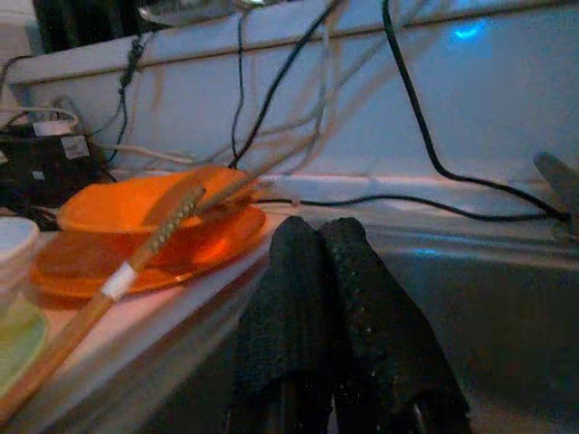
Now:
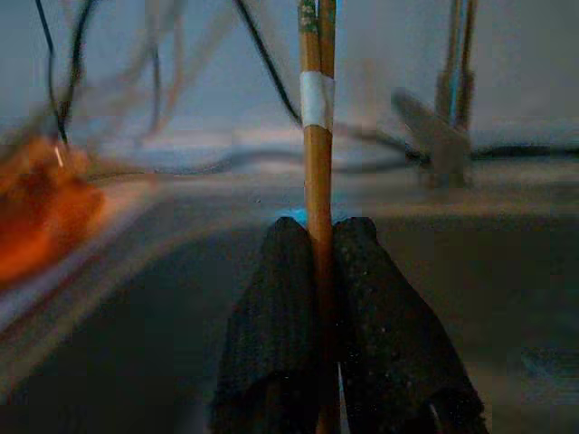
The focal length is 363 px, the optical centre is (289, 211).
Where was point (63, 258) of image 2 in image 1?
[240, 260]
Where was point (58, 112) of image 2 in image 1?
[237, 151]
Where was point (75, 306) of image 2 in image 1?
hidden
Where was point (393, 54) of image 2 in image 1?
[533, 118]
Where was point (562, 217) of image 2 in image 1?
out of view
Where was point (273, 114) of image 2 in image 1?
[410, 163]
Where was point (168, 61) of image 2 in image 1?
[327, 115]
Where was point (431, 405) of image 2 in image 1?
on the gripper
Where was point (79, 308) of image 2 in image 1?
hidden
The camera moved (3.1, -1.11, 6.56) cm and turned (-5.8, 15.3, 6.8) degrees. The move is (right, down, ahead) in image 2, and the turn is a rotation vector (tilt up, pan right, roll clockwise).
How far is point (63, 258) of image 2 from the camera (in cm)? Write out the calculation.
Same point in image 1: (240, 260)
Lens distortion: small
Corrected for the turn = (240, 260) rotated by (5.8, -15.3, -6.8) degrees = (141, 237)
Shift in x = 141 - 63 = 78 px
Pixels from centre = 141 - 289 = -148 px
Depth = (focal length · move right - pixels from centre · move ahead) / shift = (363 · 3.1 - (-148) · 6.56) / 78 = (1125.3 - (-970.88)) / 78 = 2096.18 / 78 = 26.9 cm
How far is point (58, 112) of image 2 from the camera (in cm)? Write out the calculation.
Same point in image 1: (237, 151)
Lens distortion: small
Corrected for the turn = (237, 151) rotated by (5.8, -15.3, -6.8) degrees = (119, 119)
Shift in x = 119 - 58 = 61 px
Pixels from centre = 119 - 289 = -170 px
Depth = (focal length · move right - pixels from centre · move ahead) / shift = (363 · 3.1 - (-170) · 6.56) / 61 = (1125.3 - (-1115.2)) / 61 = 2240.5 / 61 = 36.7 cm
